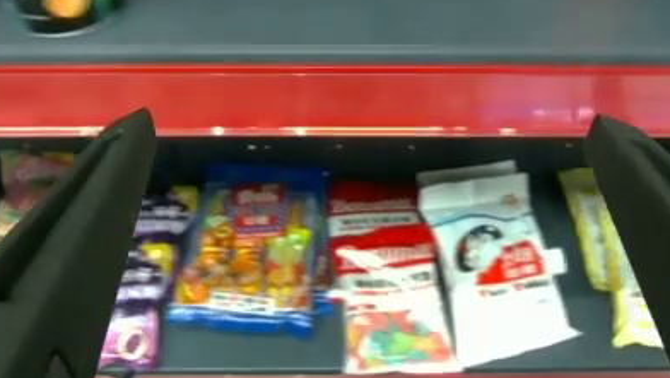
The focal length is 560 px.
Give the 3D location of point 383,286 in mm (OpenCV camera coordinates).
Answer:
(55, 110, 647)

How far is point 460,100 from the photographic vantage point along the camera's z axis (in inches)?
12.30

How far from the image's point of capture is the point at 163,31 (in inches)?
12.78

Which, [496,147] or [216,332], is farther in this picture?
[496,147]

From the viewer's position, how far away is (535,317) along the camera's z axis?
2.103 feet

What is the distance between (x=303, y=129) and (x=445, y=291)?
40.4 cm

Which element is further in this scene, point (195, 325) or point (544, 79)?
point (195, 325)

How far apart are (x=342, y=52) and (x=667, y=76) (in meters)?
0.18

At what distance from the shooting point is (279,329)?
0.64m

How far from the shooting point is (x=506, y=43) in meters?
0.32

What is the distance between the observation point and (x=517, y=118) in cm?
31.6

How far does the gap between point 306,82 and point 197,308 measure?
39.8 centimetres

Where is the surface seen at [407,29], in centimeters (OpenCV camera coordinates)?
(4.3, -9.4, 32.7)

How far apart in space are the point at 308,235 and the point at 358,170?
0.14m

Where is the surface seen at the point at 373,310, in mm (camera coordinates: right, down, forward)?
(43, 135, 638)

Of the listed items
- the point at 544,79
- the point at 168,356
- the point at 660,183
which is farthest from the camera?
the point at 168,356

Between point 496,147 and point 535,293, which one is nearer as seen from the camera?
point 535,293

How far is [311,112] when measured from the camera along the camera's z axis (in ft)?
1.03

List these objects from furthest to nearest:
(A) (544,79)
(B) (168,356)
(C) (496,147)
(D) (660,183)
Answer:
(C) (496,147), (B) (168,356), (A) (544,79), (D) (660,183)

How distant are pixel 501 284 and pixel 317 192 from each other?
25.8 cm

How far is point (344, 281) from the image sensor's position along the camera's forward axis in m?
0.66

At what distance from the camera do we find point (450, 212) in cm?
69.1

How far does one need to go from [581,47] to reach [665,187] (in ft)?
0.80
